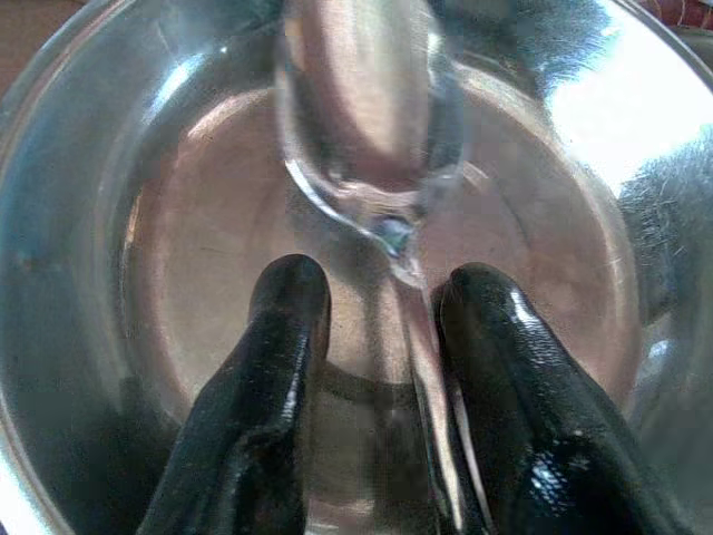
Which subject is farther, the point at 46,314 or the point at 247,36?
the point at 247,36

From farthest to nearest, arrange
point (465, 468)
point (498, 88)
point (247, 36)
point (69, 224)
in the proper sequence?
point (498, 88), point (247, 36), point (69, 224), point (465, 468)

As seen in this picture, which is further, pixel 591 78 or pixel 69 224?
pixel 591 78

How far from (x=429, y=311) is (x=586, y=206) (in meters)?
0.08

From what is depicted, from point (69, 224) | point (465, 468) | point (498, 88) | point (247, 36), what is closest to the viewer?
point (465, 468)

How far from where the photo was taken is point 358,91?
0.335 feet

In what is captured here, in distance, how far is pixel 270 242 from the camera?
11.8 cm

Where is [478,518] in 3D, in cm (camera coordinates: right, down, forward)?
(1.8, 3.9, 7.0)

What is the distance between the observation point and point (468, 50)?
0.14 m

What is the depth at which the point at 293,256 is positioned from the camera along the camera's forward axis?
0.10m

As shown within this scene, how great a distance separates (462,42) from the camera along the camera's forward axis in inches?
5.50

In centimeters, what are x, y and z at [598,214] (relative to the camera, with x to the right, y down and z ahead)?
(7.5, -1.6, 14.2)

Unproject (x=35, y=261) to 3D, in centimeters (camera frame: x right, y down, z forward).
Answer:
(-6.6, -0.1, 9.1)

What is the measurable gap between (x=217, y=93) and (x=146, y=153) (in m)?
0.03

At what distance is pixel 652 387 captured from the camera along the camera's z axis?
12.1cm

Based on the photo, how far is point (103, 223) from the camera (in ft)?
0.35

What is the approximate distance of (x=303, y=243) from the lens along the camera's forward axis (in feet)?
0.39

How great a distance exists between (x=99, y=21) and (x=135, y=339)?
0.240ft

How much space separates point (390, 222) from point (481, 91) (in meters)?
0.07

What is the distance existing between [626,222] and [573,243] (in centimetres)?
1.9

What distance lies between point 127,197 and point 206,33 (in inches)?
1.88

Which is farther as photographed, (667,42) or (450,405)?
(667,42)

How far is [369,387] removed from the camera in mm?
109
